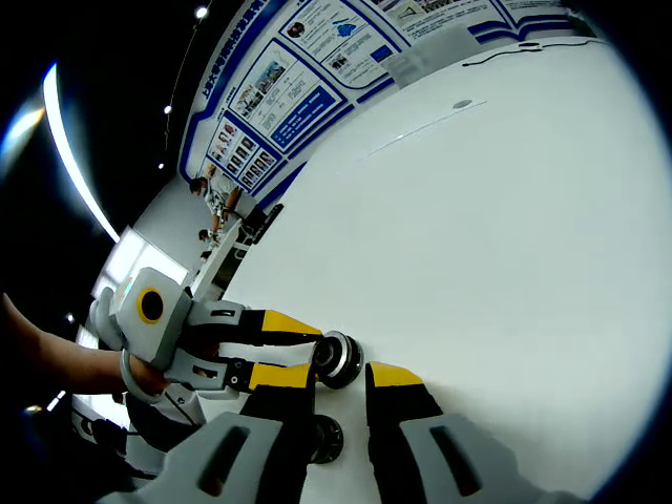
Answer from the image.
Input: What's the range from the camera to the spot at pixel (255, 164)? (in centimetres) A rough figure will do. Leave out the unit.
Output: 295
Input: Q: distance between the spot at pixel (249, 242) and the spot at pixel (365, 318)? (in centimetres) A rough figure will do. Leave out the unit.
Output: 223
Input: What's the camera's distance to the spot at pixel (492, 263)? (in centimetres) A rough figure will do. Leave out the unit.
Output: 12
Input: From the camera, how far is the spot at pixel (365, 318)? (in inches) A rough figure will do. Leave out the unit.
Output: 7
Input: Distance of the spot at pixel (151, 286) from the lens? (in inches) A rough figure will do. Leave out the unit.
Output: 5
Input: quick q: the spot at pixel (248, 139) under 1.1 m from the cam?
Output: no
